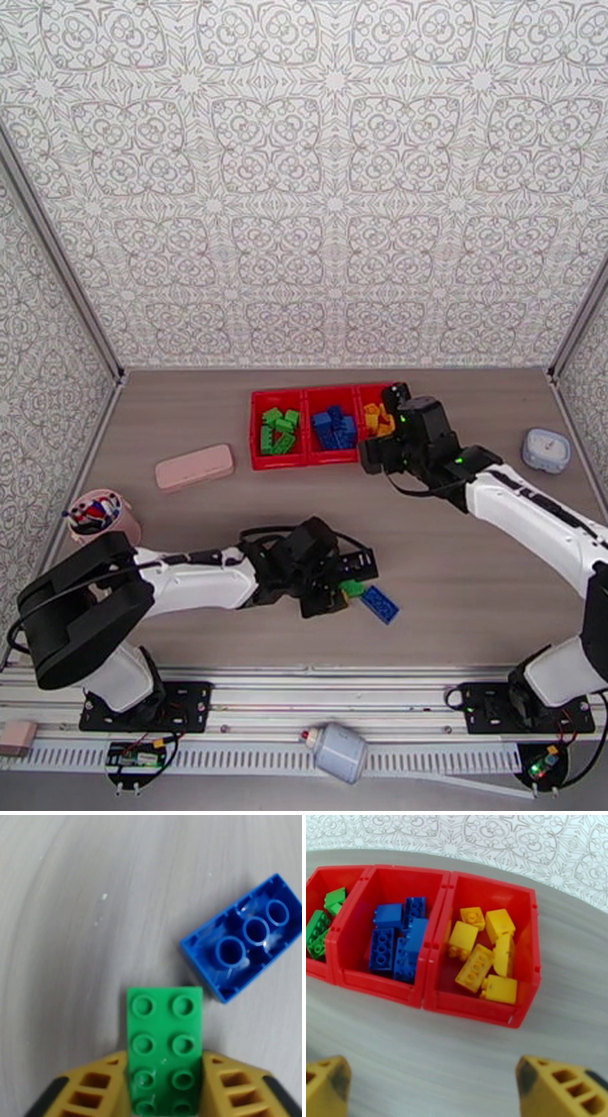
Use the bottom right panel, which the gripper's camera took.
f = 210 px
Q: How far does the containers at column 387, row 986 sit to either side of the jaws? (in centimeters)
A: left: 5.8
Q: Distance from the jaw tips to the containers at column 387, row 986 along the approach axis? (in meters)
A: 0.144
